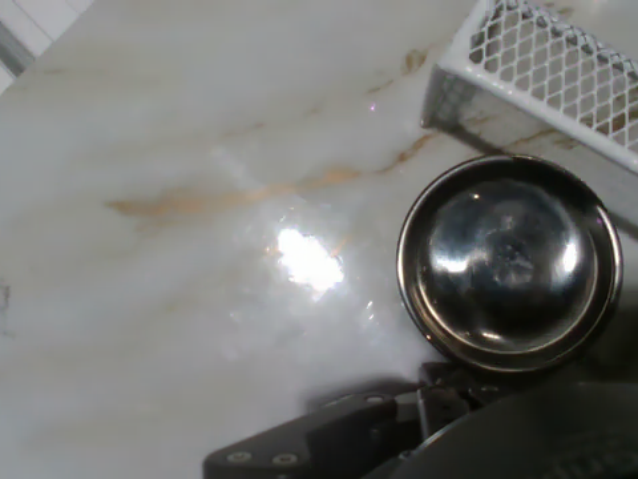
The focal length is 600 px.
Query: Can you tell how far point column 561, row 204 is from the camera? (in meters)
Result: 0.192
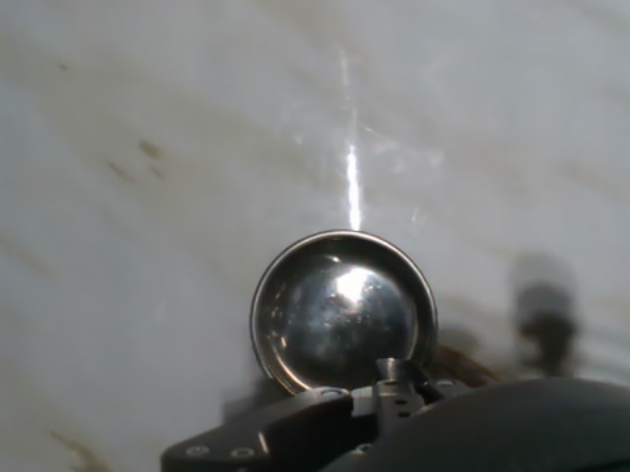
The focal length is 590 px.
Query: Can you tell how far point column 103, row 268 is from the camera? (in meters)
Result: 0.265
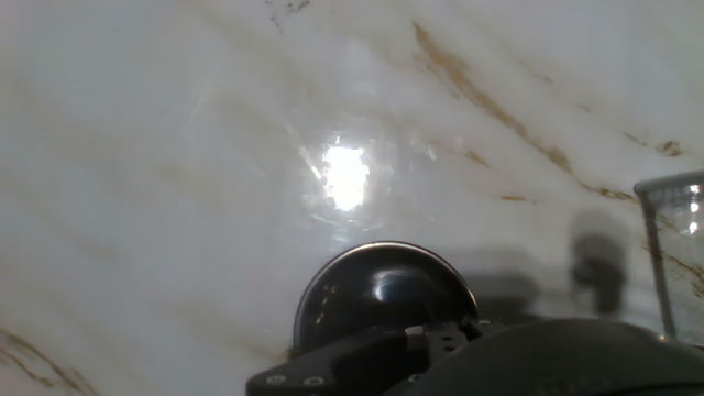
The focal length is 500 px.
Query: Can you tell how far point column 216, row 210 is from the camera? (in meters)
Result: 0.220
